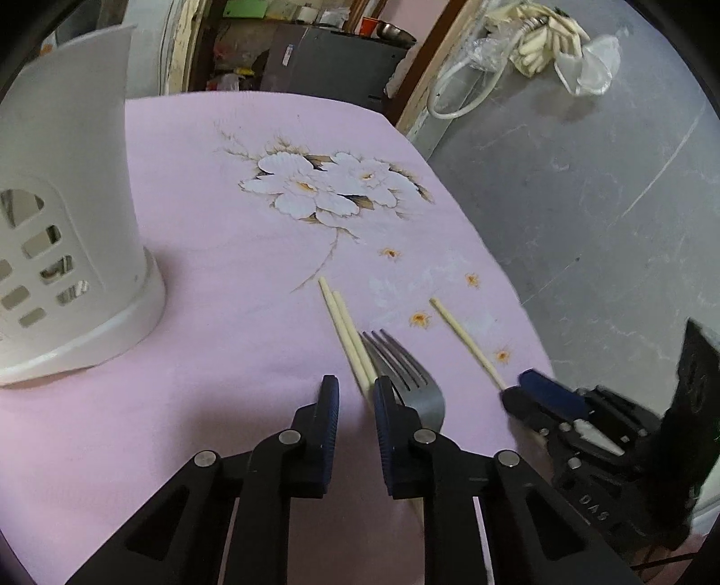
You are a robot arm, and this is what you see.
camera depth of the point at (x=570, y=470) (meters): 0.090
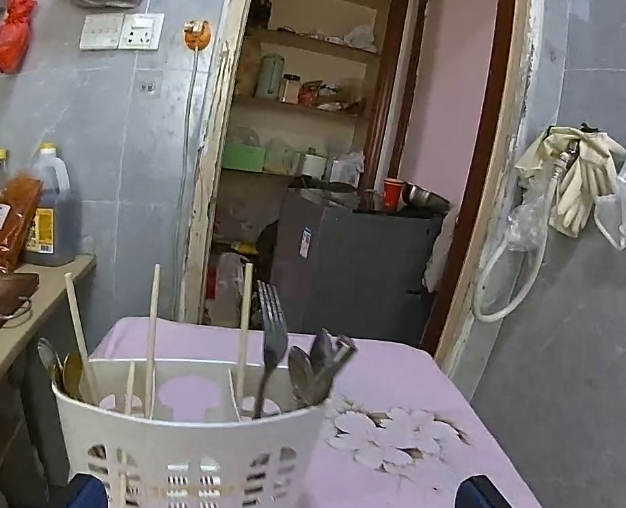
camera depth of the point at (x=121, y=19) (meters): 0.727
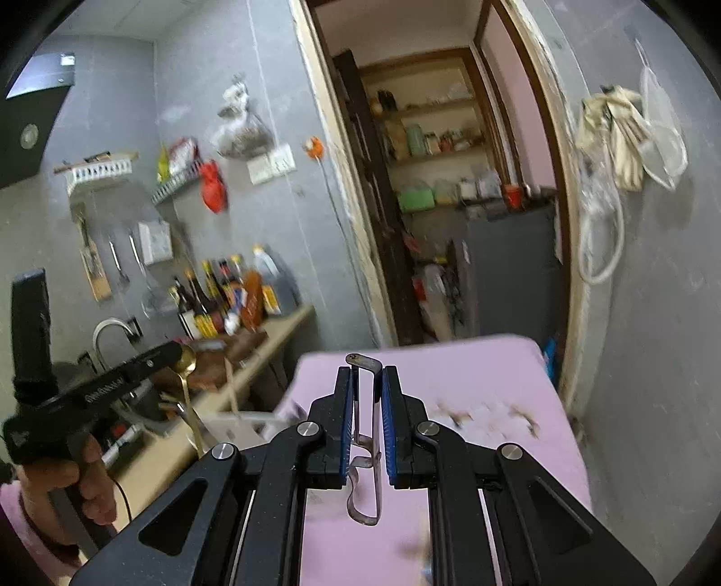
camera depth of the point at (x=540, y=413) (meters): 0.316
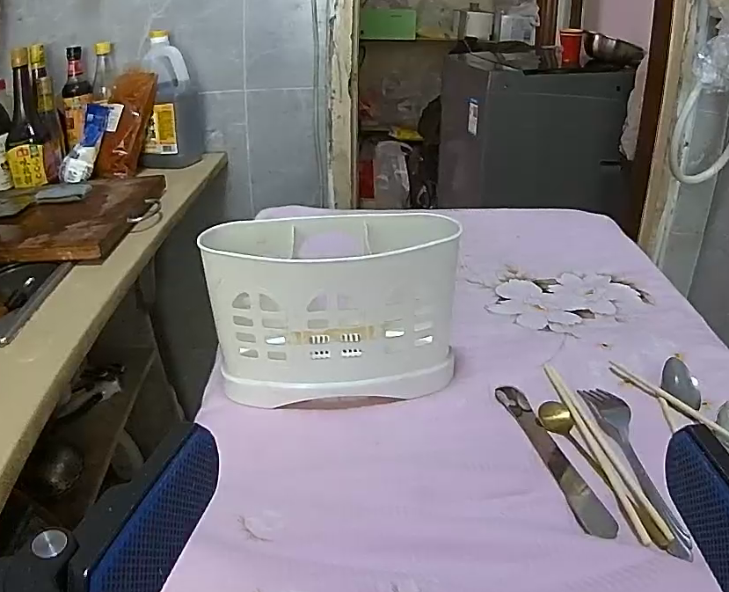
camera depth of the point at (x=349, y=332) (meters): 0.379
